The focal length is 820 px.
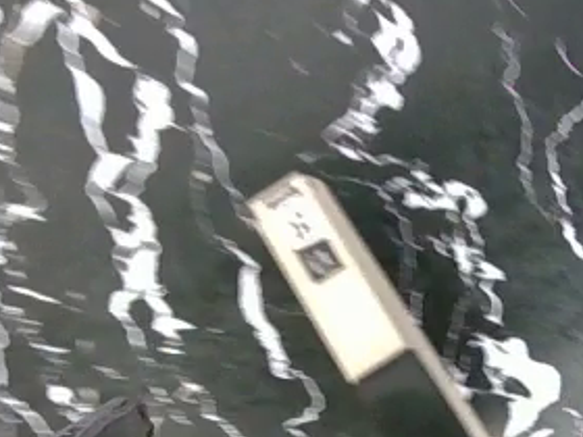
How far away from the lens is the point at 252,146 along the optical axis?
1.167 feet

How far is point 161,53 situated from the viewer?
36.8 cm

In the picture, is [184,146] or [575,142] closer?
[575,142]

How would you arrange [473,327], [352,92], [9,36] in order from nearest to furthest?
[473,327] → [352,92] → [9,36]

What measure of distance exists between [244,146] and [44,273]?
0.336ft

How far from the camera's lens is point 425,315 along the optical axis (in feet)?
1.096

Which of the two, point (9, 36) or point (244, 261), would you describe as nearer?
point (244, 261)

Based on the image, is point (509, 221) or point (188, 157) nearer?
point (509, 221)

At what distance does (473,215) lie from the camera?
33.6 centimetres

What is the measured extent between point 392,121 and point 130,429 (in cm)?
23.2

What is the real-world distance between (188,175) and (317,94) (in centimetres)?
6.5

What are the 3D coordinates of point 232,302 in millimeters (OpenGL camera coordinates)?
(-25, -36, -349)

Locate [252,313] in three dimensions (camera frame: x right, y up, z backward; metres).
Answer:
(-0.016, -0.040, -0.346)

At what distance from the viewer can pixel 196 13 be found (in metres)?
0.367

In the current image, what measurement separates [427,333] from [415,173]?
67 millimetres

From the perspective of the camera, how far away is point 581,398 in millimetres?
319

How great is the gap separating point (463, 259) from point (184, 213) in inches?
4.71

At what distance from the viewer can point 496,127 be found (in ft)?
1.113

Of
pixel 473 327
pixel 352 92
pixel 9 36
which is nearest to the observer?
pixel 473 327

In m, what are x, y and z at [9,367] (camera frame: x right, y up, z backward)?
(-0.122, -0.065, -0.362)

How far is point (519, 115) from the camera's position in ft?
1.110

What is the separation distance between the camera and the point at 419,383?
306 millimetres

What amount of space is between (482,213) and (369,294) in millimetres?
73
